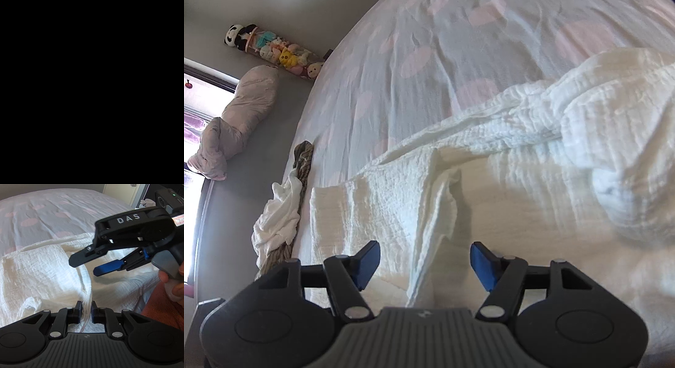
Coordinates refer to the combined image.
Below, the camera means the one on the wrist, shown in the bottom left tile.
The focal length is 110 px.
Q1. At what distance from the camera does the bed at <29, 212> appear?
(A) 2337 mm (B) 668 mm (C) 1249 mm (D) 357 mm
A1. (D) 357 mm

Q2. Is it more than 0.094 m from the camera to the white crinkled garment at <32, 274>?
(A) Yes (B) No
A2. (A) Yes

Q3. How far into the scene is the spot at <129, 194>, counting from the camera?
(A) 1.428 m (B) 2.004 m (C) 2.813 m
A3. (A) 1.428 m

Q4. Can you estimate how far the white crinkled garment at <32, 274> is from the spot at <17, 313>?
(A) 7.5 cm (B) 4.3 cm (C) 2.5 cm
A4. (A) 7.5 cm

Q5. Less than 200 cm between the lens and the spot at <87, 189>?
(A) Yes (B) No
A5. (A) Yes

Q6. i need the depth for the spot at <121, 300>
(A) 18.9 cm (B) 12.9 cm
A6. (A) 18.9 cm

